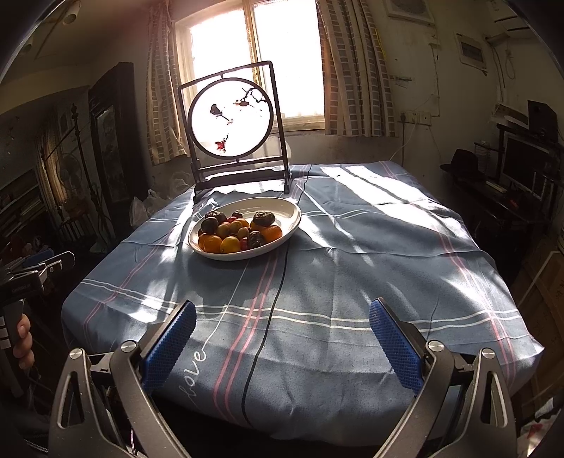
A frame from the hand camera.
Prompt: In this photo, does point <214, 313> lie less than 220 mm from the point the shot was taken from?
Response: No.

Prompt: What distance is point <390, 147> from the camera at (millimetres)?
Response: ~1159 mm.

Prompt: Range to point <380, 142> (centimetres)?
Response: ~115.4 cm.

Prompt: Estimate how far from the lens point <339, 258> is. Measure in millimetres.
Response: ~367 mm.

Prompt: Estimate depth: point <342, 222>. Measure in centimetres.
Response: ~47.5 cm.

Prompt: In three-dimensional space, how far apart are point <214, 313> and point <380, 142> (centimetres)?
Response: ~131.8 cm.

